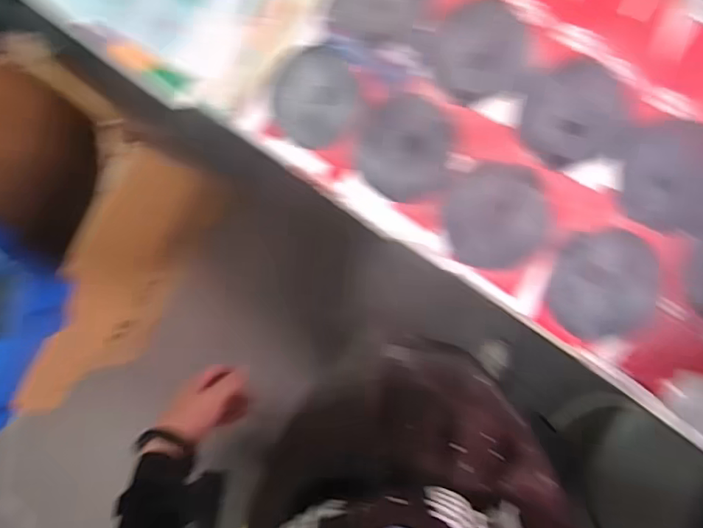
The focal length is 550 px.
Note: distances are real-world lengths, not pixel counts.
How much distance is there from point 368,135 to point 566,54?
0.284m

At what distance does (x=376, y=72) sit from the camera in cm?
79.1

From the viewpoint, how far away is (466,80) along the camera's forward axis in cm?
77.3

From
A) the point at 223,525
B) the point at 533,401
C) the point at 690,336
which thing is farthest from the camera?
the point at 533,401

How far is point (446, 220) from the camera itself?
2.546 feet

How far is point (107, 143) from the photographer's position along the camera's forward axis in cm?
109.9

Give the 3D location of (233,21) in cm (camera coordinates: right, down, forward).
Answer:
(-18.1, -37.2, 84.2)

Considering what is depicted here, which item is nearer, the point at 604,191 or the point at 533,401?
the point at 604,191

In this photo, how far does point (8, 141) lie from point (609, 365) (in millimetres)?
1296

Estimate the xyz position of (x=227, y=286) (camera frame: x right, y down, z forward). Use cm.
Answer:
(-46.2, 8.4, 204.7)

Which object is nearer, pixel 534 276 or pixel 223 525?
pixel 223 525

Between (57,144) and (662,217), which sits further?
(57,144)

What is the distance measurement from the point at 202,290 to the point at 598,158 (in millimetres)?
1605

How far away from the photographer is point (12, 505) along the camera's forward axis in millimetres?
1810

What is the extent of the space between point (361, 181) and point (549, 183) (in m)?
0.261

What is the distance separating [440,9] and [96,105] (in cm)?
74.1

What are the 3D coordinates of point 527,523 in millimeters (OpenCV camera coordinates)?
(124, 181, 385)

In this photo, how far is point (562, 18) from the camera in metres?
0.778

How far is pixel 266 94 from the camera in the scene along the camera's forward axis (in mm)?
834

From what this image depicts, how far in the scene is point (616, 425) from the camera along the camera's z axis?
4.706ft

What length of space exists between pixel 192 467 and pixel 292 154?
0.444 meters

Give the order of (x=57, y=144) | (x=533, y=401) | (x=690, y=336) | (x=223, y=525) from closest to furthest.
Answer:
(x=223, y=525)
(x=690, y=336)
(x=57, y=144)
(x=533, y=401)

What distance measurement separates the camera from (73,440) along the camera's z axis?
188.7 centimetres
